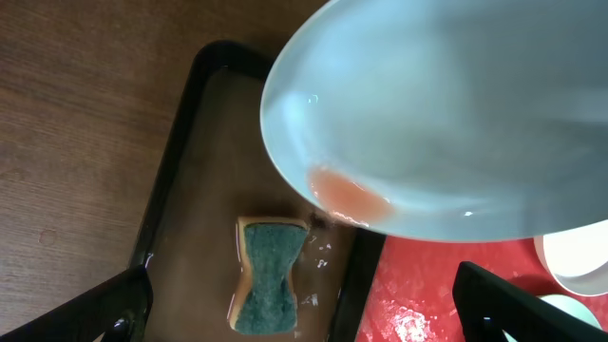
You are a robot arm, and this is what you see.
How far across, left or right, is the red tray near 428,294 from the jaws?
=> Something like 130 millimeters to the right.
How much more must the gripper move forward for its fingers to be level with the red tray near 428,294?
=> 160 millimeters or so.
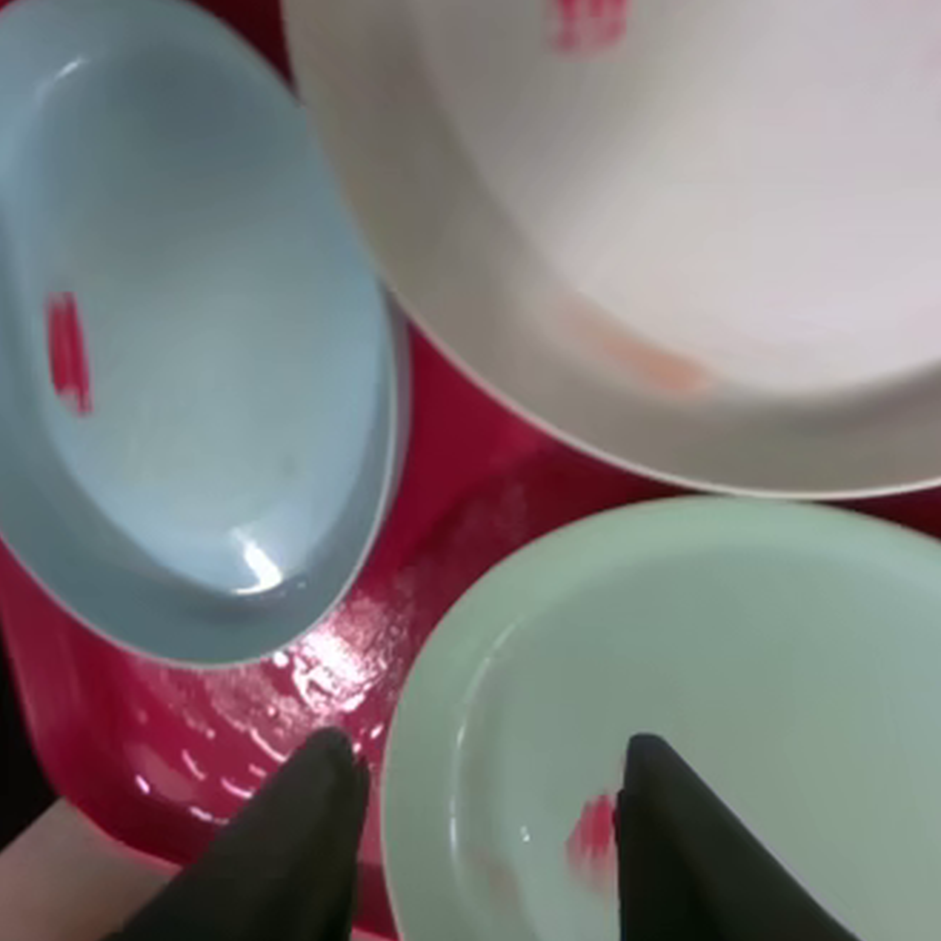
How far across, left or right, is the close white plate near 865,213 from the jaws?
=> Something like 69 millimeters to the right.
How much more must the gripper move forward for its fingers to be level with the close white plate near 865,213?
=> 98 millimeters or so.
